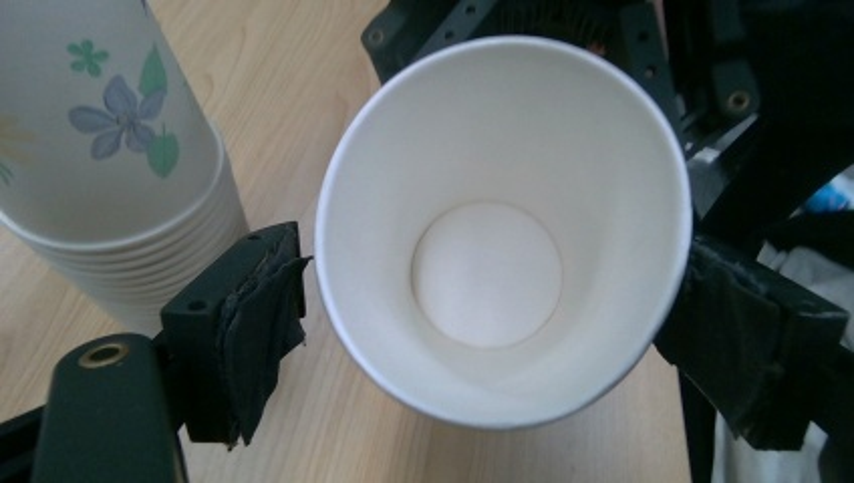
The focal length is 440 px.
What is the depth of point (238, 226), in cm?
18.6
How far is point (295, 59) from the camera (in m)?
0.351
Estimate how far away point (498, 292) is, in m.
0.117
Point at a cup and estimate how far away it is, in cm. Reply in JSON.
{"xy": [502, 236], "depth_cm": 11.9}
